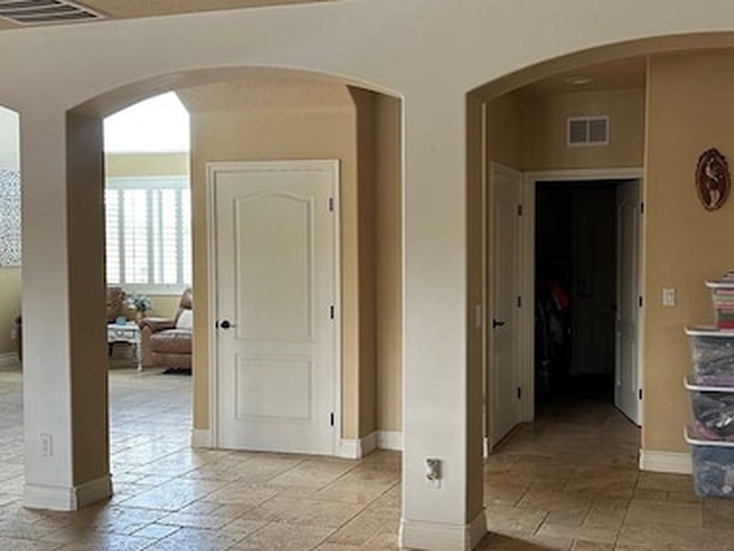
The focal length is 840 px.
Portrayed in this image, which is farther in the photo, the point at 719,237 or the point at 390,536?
the point at 719,237

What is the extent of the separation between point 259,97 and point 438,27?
2176 millimetres

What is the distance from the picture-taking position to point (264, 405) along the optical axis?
6.20 m

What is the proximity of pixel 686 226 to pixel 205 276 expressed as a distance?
3.44 m

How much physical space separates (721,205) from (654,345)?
3.30 ft

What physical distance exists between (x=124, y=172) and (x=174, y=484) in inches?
294

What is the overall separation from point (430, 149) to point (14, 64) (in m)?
2.51

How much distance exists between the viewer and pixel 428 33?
13.0 ft

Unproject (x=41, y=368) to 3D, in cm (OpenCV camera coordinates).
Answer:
(-184, 53, 494)

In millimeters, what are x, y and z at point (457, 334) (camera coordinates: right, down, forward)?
(437, 282, 3991)

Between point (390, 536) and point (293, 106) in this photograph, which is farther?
point (293, 106)

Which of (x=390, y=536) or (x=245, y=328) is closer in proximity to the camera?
(x=390, y=536)

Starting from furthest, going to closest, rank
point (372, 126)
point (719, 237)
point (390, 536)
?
point (372, 126), point (719, 237), point (390, 536)

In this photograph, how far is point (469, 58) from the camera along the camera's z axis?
391 cm

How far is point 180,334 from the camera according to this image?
10.3 meters

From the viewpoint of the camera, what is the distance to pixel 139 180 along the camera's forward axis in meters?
11.8

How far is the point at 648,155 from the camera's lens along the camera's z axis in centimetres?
530

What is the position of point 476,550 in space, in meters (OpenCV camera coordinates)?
(0.54, 1.34, 4.04)

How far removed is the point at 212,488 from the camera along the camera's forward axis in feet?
17.2

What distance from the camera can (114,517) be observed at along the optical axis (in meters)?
4.73

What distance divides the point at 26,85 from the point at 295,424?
2833mm

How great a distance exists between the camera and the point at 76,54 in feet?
15.6

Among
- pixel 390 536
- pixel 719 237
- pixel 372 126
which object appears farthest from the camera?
pixel 372 126
